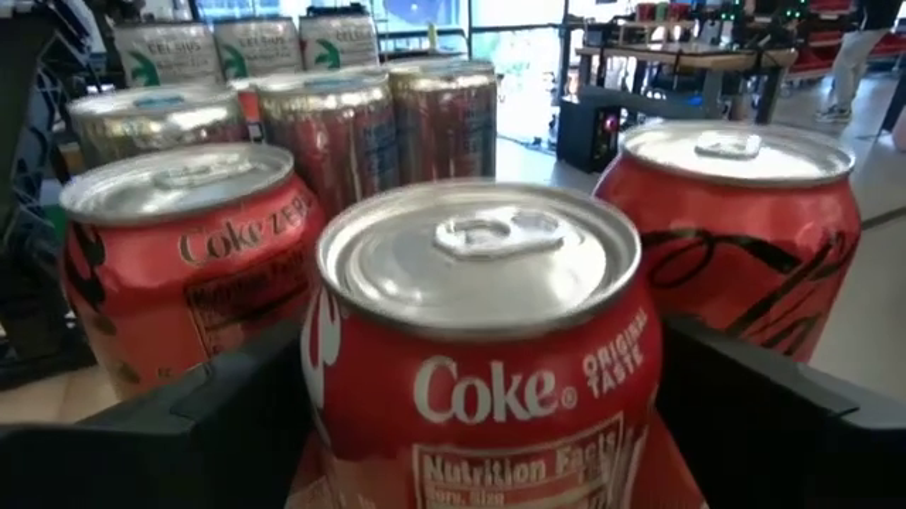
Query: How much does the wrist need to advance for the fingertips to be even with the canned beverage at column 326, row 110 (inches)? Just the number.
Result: 3.1
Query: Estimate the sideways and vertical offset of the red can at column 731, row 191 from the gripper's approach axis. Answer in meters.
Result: 0.053 right and 0.031 up
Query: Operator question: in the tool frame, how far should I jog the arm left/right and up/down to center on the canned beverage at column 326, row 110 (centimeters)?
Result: 5.6 left and 4.4 up
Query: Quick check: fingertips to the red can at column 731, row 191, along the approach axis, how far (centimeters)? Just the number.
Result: 0.6
